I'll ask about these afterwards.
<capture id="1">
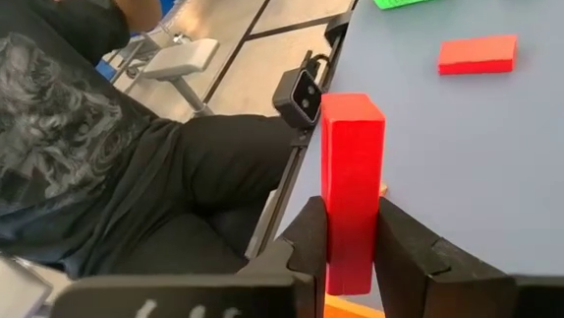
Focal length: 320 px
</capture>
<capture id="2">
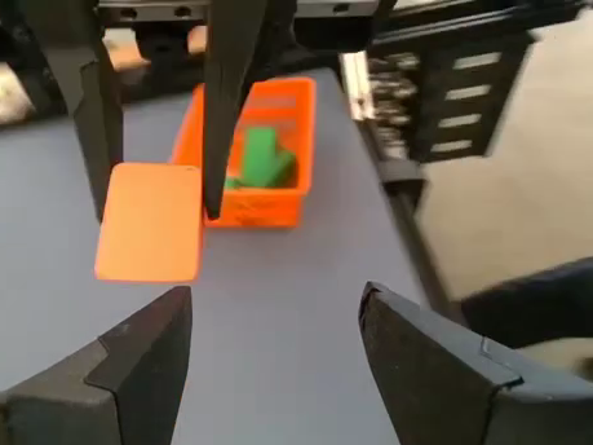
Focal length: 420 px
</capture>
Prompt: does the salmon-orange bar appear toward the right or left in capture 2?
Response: left

